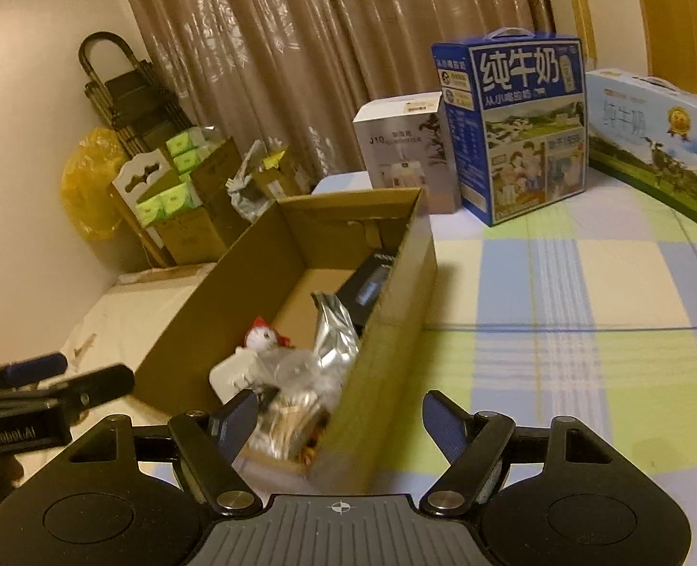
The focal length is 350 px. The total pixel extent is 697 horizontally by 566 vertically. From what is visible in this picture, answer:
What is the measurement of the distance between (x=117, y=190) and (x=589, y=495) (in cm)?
154.4

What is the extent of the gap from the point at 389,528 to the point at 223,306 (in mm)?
388

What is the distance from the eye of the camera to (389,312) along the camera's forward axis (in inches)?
11.36

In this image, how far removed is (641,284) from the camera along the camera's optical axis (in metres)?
0.352

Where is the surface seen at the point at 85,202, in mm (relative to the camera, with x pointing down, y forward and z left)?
(-359, 1168, 1084)

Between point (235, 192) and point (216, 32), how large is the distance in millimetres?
949

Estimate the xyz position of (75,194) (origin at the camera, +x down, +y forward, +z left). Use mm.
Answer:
(-396, 1142, 1127)

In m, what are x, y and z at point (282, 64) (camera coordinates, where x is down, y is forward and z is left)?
(-1.010, 1.409, 0.294)

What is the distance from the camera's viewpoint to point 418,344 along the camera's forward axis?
0.398 meters

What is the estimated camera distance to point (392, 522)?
0.161 feet

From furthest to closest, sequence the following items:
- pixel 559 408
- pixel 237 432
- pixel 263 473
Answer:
pixel 559 408 > pixel 263 473 > pixel 237 432

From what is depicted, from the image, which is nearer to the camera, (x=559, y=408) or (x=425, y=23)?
(x=559, y=408)

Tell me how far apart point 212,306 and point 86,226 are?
4.342 ft

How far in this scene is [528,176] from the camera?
48.2 centimetres

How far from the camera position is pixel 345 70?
4.413 ft

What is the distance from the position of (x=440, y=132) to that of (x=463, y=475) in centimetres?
51.0

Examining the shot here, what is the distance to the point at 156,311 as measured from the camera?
1144mm

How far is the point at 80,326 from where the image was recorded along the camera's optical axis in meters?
1.270

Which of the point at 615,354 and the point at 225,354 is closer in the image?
the point at 615,354

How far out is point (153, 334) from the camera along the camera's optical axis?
3.443 feet

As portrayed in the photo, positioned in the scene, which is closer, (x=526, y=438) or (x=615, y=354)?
(x=526, y=438)

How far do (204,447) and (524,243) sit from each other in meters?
0.505

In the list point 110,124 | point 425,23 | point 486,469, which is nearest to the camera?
point 486,469
